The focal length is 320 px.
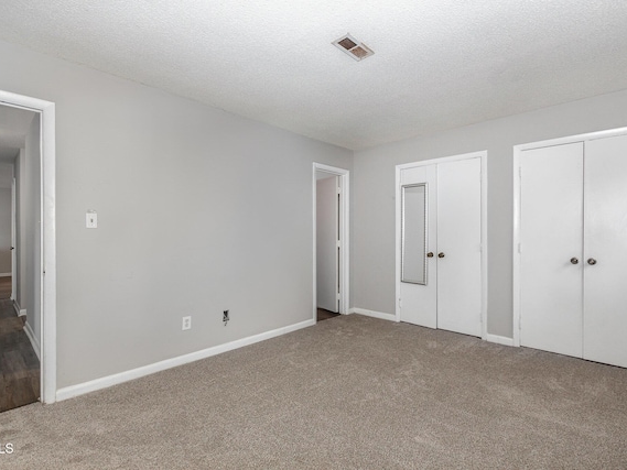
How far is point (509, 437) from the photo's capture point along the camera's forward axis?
187 centimetres

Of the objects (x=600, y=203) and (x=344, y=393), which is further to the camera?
(x=600, y=203)

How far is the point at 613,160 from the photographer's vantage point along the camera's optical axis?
2.86 metres

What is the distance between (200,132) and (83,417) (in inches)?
97.7

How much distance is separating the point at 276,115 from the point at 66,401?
309 cm

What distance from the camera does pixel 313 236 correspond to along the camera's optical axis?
14.4 feet

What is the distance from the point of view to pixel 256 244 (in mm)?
3732

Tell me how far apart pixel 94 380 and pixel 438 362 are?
294 cm

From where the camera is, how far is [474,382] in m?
2.59

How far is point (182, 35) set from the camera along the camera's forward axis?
7.04ft

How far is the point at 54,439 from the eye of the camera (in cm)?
197

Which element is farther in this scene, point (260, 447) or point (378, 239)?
point (378, 239)

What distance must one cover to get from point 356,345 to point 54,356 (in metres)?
2.63

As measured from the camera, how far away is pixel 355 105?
3214mm

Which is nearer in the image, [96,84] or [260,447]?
[260,447]

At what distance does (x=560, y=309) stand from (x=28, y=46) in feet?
16.5

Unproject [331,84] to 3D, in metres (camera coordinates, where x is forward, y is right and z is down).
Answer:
(2.77, 0.16, -1.31)

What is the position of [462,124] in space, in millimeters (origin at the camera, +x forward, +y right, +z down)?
(3755, 1787, -1319)

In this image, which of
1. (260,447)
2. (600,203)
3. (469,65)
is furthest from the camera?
(600,203)

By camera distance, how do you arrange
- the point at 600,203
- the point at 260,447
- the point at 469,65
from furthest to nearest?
the point at 600,203 > the point at 469,65 > the point at 260,447

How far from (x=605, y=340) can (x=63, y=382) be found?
4635 millimetres

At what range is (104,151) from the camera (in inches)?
106

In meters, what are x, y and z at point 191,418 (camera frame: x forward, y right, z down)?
(2.16, -0.80, 1.21)
